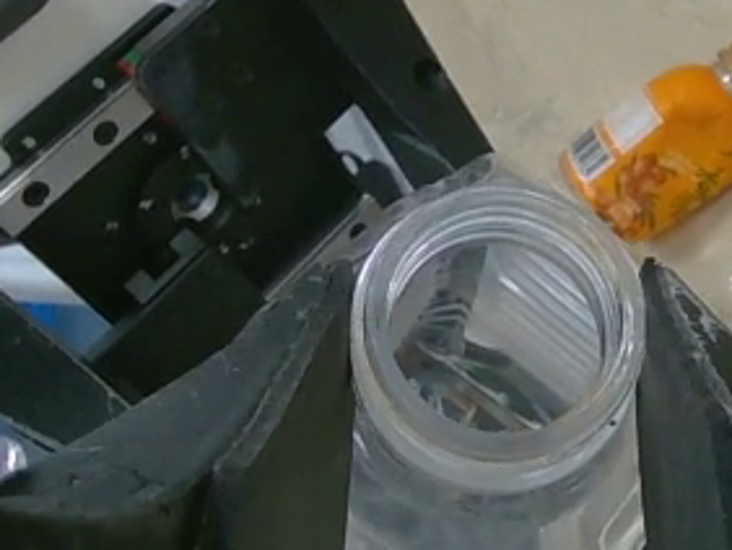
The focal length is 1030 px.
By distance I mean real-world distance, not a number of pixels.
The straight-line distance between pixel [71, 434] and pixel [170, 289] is 4 centimetres.
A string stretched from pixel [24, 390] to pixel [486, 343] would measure 11 centimetres.
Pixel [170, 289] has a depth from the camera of 26 centimetres.
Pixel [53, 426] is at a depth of 23 centimetres.
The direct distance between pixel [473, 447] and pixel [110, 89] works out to 13 centimetres.
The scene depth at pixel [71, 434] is 23 centimetres.
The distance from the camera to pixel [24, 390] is 23 centimetres.
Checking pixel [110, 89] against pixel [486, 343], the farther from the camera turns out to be pixel [110, 89].
